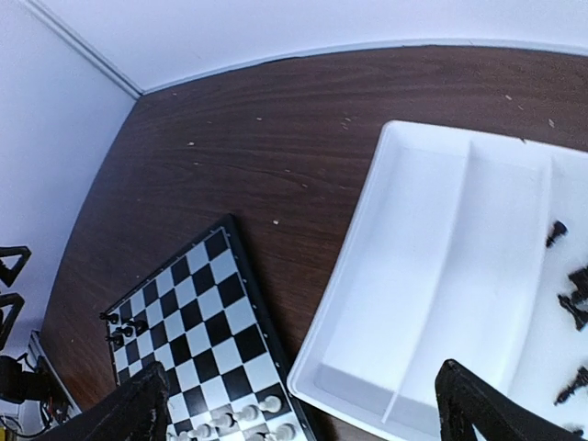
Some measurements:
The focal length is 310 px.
Between the point at (380, 312) and the point at (369, 120), the nearer to the camera turns out to be the point at (380, 312).
Between the point at (39, 272) and the point at (383, 371), the greater distance from the camera belongs to the point at (39, 272).
In camera coordinates, the point at (488, 220) has a depth of 247 millimetres.
Out of the point at (458, 13) and the point at (368, 411), the one further from the camera is the point at (458, 13).
The point at (369, 120) lies at a distance from the point at (380, 312) of about 221 millimetres.
